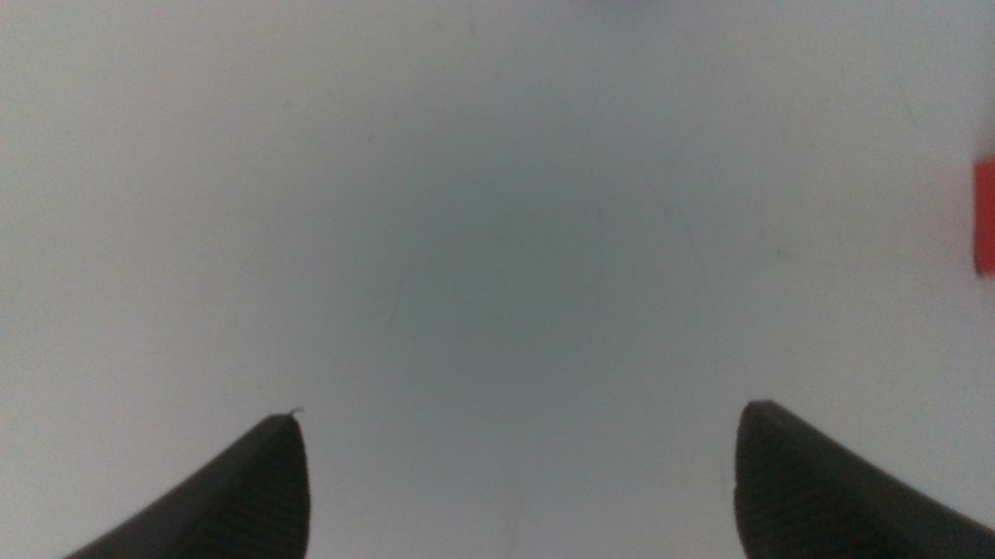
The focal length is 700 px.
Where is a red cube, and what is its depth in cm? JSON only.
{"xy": [986, 218], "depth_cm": 32.4}
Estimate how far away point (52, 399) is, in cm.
28.7
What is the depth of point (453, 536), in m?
0.301
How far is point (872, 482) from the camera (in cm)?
8.9
